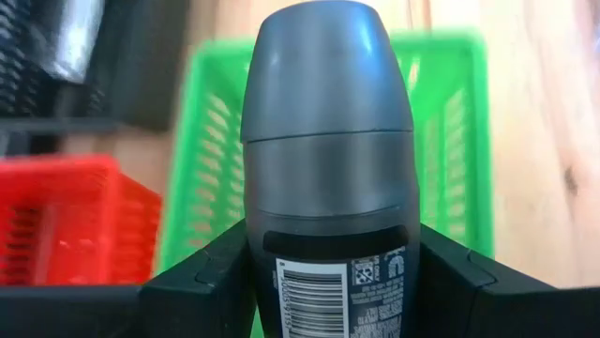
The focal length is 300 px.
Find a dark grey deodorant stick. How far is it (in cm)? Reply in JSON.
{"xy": [328, 141], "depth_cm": 6.3}
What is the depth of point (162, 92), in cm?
18.3
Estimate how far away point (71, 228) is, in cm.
18.5
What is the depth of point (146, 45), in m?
0.165
